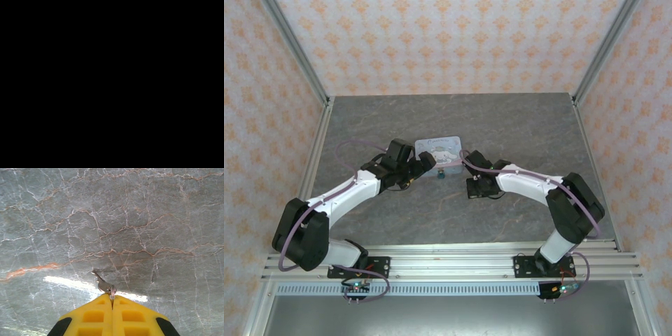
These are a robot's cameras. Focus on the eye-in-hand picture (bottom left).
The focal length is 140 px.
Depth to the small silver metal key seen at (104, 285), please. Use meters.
0.118
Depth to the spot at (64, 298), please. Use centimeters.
12.4
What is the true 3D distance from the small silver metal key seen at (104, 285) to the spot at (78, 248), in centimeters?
3.9
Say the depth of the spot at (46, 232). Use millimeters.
115
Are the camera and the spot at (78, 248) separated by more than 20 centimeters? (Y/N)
N.
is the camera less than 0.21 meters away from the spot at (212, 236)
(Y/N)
Y.
